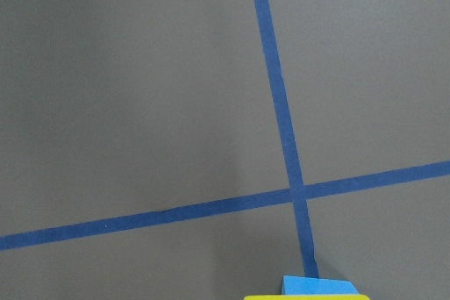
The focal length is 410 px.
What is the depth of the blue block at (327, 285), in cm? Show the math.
Real span ≈ 5.0 cm
Edge pixels: (282, 285), (353, 285)
Span in the image = 353 − 282 = 71 px
Depth = focal length × real span / span in the image = 410 × 5.0 / 71 = 28.9 cm
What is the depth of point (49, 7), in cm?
28.8
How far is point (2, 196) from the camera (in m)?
0.287
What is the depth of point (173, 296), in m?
0.288
